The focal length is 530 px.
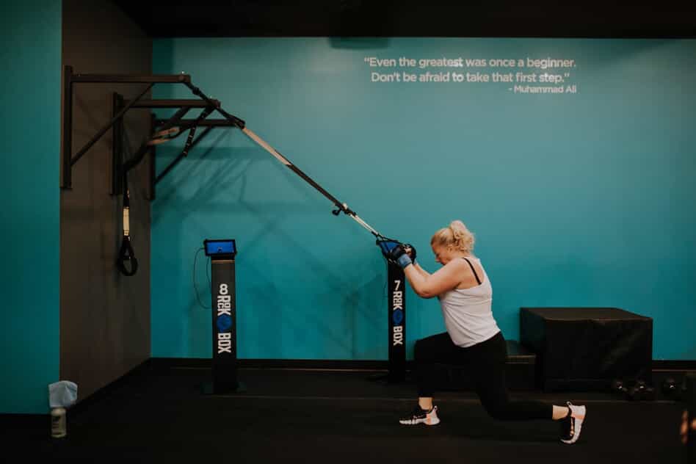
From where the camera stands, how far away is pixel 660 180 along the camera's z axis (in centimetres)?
463

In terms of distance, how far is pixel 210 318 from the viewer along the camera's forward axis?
473cm

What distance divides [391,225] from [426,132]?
0.87 m

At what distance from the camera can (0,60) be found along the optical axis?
337cm

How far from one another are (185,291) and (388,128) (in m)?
2.32

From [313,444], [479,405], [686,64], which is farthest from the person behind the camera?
[686,64]

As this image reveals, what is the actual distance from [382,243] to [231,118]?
150 centimetres

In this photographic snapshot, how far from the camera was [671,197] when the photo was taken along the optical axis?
182 inches

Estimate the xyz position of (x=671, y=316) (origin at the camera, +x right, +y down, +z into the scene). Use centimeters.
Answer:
(283, 73, 463)

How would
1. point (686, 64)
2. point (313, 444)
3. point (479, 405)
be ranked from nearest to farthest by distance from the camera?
point (313, 444) < point (479, 405) < point (686, 64)

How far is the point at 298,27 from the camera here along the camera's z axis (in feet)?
15.0

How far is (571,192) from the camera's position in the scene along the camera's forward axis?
15.2 feet

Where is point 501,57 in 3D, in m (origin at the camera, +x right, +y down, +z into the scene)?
(1.35, -1.54, 4.66)

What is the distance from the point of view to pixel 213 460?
111 inches

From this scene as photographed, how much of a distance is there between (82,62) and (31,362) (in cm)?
201

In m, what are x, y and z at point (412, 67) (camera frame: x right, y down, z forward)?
(0.57, -1.45, 4.67)

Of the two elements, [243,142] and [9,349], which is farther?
[243,142]

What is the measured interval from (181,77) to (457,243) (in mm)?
2029

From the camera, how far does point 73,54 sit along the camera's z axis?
3.49 metres

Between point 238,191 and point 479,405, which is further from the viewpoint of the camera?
point 238,191

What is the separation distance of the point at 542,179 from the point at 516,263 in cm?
77

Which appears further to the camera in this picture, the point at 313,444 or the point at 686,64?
the point at 686,64

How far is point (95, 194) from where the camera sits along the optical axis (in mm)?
3832
